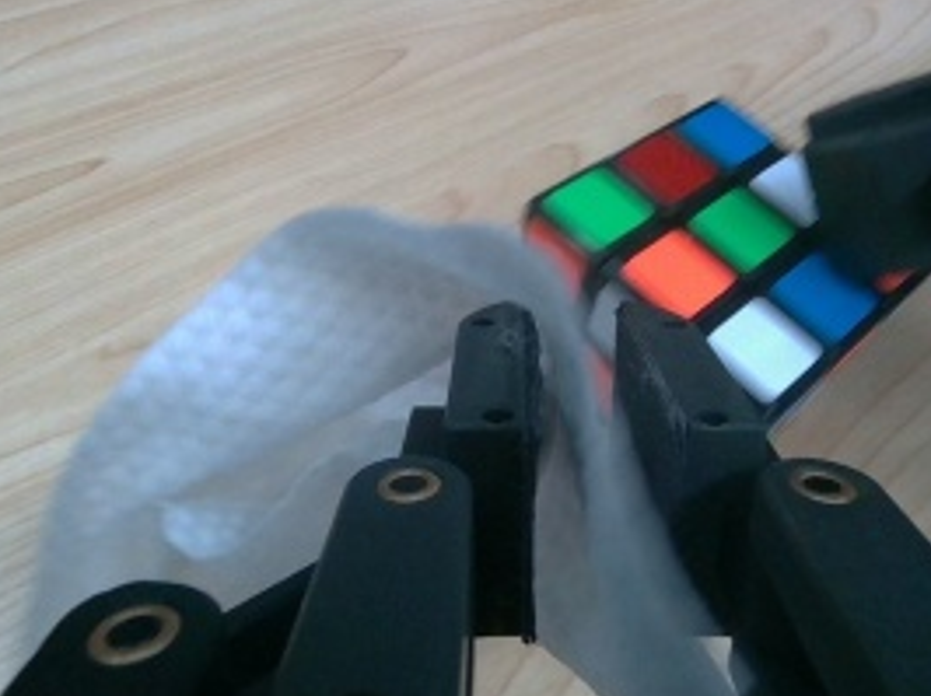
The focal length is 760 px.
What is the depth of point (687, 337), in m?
0.092
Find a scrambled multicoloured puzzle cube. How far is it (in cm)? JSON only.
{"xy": [677, 229], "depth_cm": 13.5}
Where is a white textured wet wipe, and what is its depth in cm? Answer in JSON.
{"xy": [229, 438], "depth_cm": 11.9}
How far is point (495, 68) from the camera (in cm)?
24.5
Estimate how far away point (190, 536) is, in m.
0.115
